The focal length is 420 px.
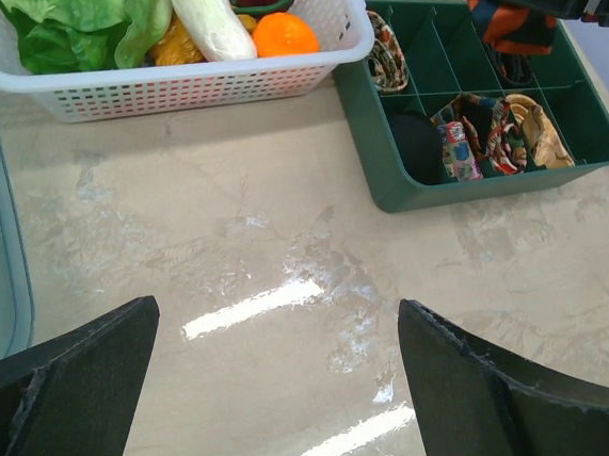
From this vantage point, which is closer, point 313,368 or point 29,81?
point 29,81

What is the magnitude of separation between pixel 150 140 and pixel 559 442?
43.2 cm

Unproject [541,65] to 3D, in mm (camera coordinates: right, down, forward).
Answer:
(319, -219, 565)

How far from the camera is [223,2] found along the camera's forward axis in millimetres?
410

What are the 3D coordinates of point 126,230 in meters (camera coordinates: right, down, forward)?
(-0.168, 0.003, 0.388)

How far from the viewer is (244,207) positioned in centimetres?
42.8

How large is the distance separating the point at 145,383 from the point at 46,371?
29.7 centimetres

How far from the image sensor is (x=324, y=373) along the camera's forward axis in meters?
0.390

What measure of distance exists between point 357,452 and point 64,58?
0.437 metres

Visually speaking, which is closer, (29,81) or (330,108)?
(29,81)

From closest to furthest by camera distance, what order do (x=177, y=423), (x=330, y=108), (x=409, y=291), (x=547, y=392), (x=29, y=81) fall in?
(x=547, y=392) < (x=29, y=81) < (x=177, y=423) < (x=409, y=291) < (x=330, y=108)

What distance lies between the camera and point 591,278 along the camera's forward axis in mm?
518

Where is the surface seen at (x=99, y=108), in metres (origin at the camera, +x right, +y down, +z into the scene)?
(-0.192, -0.112, 0.387)

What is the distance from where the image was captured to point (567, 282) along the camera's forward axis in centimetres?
50.5

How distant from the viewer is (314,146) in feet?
1.560

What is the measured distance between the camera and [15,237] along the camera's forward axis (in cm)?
35.8

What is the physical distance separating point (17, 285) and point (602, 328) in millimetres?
624

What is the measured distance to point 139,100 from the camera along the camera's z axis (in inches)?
15.41

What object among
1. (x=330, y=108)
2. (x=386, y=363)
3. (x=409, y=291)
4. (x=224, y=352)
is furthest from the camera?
(x=330, y=108)

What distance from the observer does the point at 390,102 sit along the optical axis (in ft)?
1.498

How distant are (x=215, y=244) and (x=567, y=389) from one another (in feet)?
1.176

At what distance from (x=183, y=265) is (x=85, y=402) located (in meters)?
0.301

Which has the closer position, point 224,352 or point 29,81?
point 29,81
